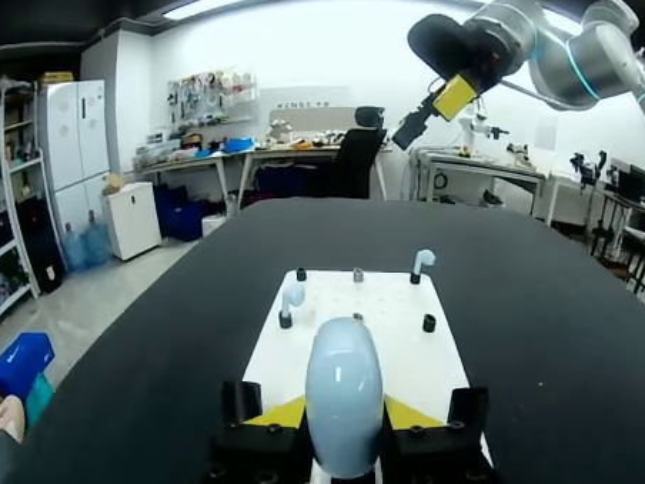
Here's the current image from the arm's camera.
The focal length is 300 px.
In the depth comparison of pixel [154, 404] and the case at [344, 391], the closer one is the case at [344, 391].
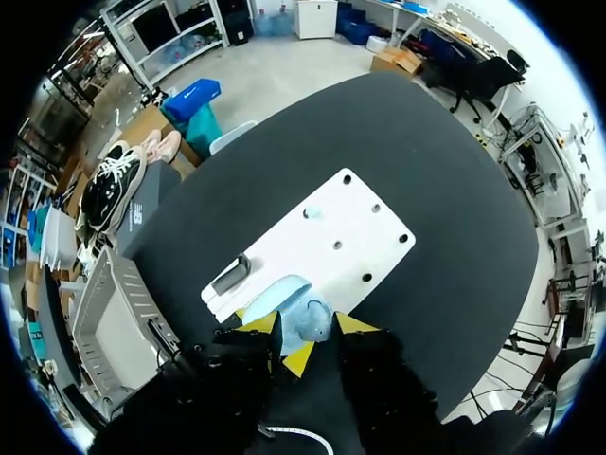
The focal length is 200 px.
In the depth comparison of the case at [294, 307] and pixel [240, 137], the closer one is the case at [294, 307].
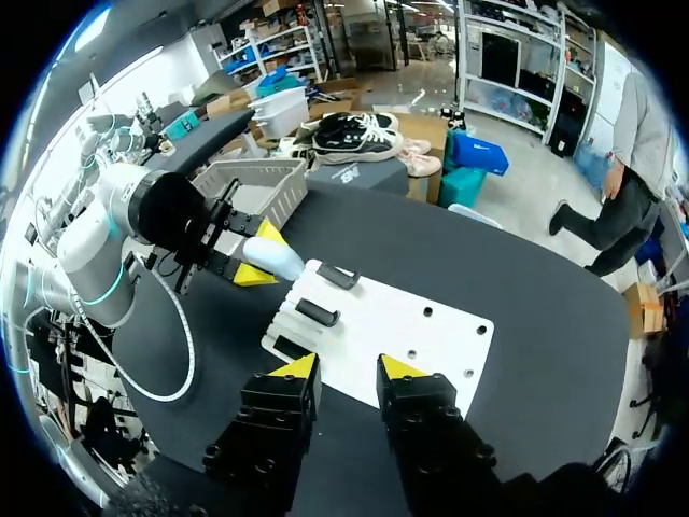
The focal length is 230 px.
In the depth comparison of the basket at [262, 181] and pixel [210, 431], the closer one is pixel [210, 431].
